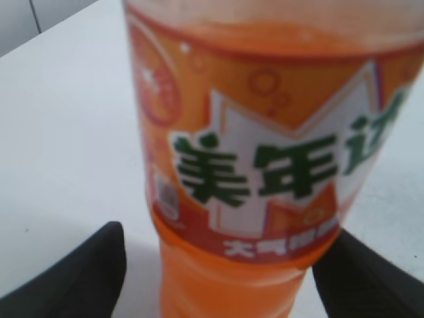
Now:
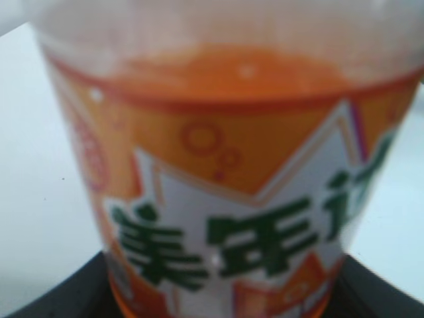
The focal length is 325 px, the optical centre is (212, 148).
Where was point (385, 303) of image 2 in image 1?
on the gripper
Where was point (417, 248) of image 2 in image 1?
out of view
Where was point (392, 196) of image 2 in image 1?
out of view
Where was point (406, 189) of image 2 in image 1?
out of view
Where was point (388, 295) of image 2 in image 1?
on the gripper
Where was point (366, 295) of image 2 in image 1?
on the gripper
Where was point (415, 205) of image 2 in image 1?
out of view
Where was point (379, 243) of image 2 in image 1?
out of view
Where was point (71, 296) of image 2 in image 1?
on the gripper
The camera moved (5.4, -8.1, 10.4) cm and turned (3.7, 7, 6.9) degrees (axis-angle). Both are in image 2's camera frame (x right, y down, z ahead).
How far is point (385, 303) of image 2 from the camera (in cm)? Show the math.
In image 1: it moves with the camera, so can't triangulate
Depth ≈ 6.9 cm
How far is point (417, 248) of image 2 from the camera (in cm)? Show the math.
In image 1: out of view, so can't triangulate
Depth ≈ 20.0 cm
